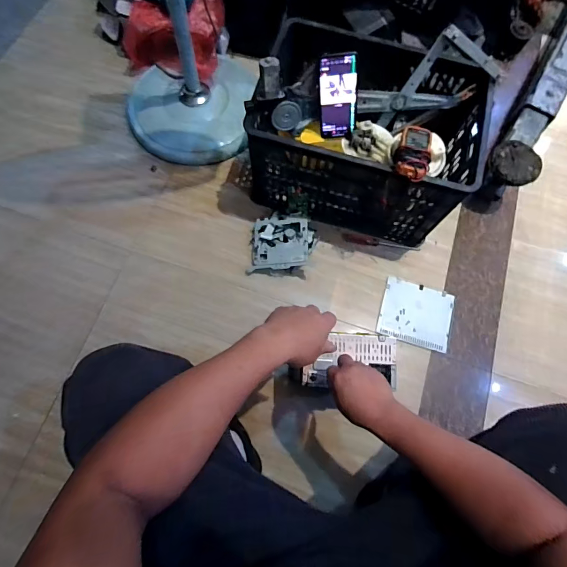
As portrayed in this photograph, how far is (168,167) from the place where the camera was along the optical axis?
1025 millimetres

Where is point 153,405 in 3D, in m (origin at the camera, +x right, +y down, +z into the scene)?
(-0.129, 0.121, 0.362)

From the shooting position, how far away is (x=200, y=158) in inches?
40.72

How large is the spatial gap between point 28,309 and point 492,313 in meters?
1.178

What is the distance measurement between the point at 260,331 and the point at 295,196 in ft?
1.812

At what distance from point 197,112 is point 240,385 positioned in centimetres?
93.2

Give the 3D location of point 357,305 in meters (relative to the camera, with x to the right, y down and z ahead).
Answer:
(0.187, 0.056, 0.930)

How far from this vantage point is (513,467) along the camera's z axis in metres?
0.416

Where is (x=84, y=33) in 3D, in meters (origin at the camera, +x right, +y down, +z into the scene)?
(-0.733, -0.921, 1.345)

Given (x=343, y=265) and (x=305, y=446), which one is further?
(x=343, y=265)

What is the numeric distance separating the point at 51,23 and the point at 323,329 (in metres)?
1.544

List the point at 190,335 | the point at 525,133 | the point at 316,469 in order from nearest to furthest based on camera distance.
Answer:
1. the point at 316,469
2. the point at 190,335
3. the point at 525,133

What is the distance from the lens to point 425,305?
0.940 meters

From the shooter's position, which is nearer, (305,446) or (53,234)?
(305,446)

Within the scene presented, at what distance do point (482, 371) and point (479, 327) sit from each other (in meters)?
0.109

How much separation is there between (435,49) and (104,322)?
95.5 centimetres

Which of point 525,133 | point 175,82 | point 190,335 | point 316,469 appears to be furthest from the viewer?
point 175,82

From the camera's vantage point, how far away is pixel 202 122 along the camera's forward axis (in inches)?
41.71

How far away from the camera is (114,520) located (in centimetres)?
29.5

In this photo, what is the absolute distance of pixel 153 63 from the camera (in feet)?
3.756

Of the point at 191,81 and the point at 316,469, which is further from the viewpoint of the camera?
the point at 191,81

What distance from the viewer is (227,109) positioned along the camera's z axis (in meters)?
1.072

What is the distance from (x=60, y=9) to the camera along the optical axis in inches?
51.64
